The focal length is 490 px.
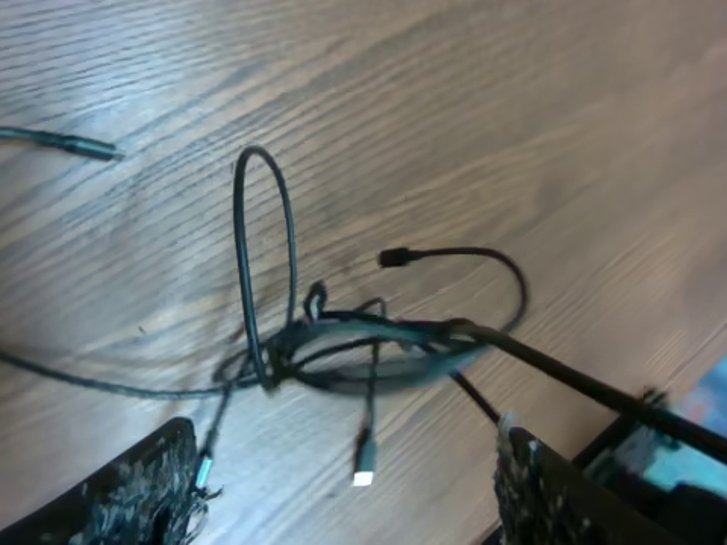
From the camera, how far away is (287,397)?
359mm

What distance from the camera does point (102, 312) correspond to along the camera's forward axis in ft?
0.937

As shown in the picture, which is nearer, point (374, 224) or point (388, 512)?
point (374, 224)

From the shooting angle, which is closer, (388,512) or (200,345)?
(200,345)

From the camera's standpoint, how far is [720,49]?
58.1cm

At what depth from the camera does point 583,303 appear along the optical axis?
1.729 feet

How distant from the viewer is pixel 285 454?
36.7 centimetres

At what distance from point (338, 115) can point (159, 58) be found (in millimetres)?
119

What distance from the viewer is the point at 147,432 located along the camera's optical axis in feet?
1.019

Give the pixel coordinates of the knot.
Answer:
(353, 341)

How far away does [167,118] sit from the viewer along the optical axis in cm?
28.7

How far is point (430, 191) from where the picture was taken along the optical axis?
1.300 feet

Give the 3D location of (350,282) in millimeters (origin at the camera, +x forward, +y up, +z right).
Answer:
(371, -7, -10)

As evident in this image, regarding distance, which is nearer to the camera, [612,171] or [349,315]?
[349,315]

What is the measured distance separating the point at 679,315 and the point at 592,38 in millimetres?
377

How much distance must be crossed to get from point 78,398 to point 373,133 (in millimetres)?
260

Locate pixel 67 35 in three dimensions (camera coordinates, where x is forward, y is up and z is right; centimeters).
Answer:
(25.5, 12.5, -15.7)
